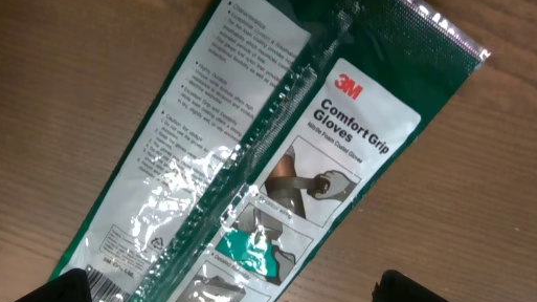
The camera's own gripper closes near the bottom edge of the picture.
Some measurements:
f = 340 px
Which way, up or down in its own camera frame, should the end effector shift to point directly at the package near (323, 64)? up
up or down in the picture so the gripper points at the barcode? down
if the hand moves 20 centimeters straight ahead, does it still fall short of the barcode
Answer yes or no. no
